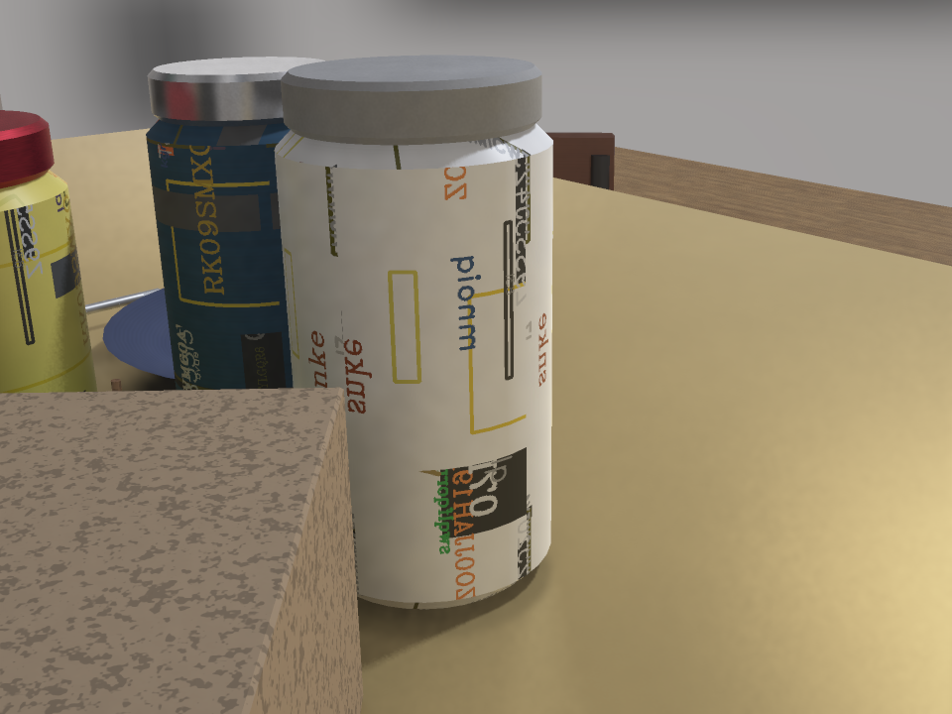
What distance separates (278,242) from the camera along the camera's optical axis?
348mm

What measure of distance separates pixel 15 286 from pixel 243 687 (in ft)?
0.641

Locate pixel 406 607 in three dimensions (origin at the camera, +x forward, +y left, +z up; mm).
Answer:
(320, 20, -71)

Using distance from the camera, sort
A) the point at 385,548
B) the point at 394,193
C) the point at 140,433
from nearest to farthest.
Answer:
the point at 140,433
the point at 394,193
the point at 385,548

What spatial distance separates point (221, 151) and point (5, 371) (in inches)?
3.46

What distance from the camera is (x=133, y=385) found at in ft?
1.603

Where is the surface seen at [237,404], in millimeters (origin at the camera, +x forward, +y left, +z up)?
(246, 52, -10)

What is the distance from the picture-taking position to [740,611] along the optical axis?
317 mm

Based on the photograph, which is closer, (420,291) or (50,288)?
(420,291)

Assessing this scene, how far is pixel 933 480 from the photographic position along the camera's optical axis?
15.36 inches

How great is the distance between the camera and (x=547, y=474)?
1.079 ft

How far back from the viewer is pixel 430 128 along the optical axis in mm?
272

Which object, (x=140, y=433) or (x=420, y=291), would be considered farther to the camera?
(x=420, y=291)

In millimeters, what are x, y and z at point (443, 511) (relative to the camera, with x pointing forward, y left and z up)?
(304, 9, -41)

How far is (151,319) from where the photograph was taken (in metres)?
0.531

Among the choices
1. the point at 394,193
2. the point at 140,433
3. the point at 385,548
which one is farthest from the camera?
the point at 385,548

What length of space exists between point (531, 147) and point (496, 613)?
0.424ft

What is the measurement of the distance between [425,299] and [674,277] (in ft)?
1.204

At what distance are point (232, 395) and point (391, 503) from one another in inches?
2.69

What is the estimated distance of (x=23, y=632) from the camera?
0.543 ft

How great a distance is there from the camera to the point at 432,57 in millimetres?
325

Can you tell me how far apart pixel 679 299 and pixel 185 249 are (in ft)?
1.009
